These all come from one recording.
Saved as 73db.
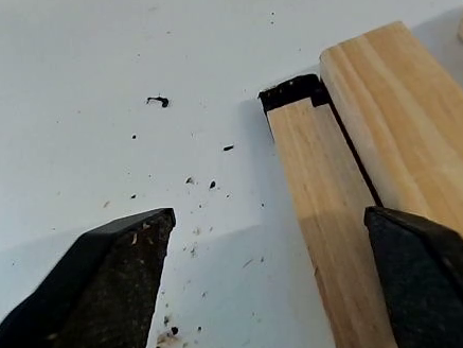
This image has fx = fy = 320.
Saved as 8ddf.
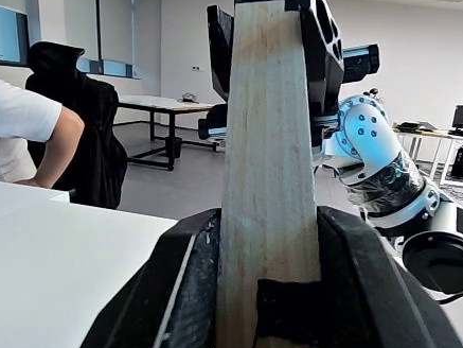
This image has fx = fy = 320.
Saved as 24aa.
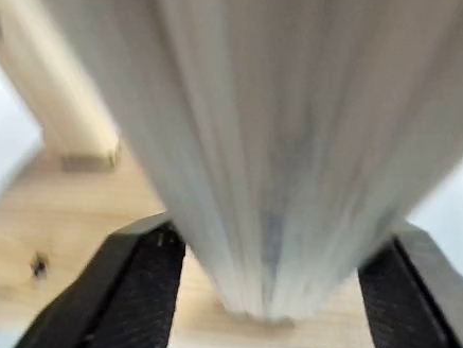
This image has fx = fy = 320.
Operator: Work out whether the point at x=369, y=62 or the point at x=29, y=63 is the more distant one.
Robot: The point at x=29, y=63.
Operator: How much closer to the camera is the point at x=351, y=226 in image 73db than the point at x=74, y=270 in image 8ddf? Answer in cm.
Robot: 38.9cm.
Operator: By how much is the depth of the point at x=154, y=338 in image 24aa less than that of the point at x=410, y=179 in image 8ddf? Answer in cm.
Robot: 20.3cm.
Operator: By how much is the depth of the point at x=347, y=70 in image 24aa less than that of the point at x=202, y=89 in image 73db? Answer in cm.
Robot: 12.6cm.
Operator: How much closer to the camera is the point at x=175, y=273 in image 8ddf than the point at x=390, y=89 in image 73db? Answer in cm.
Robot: 5.7cm.
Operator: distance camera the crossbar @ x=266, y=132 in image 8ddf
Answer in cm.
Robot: 10.4cm.
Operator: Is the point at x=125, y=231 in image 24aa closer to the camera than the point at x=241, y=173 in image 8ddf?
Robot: Yes.
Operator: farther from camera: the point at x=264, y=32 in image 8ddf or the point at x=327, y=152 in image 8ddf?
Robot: The point at x=327, y=152 in image 8ddf.
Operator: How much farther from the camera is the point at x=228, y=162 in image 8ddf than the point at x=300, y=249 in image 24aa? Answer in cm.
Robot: 3.2cm.
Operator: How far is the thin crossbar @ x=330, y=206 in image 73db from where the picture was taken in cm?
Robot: 10.6cm.
